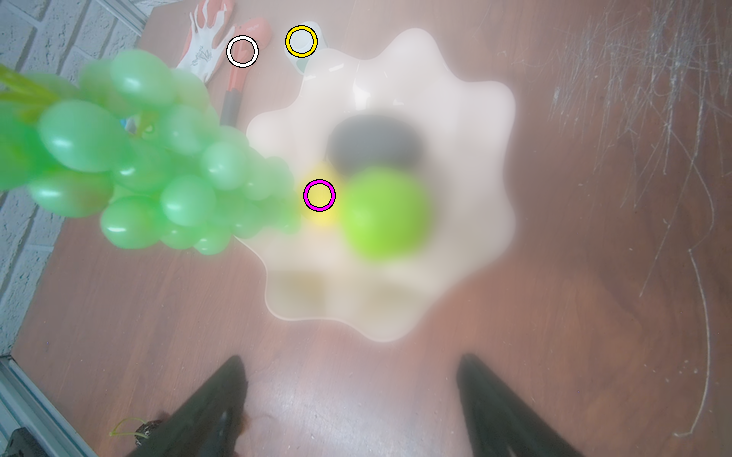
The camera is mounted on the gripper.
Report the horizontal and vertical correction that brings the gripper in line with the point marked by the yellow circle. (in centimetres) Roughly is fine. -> Left 6 cm, up 14 cm.
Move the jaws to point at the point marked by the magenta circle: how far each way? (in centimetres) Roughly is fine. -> Left 3 cm, up 0 cm.
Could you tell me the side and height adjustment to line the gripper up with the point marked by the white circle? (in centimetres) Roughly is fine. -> Left 16 cm, up 13 cm.
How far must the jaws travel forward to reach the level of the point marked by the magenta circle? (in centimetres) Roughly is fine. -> About 16 cm.
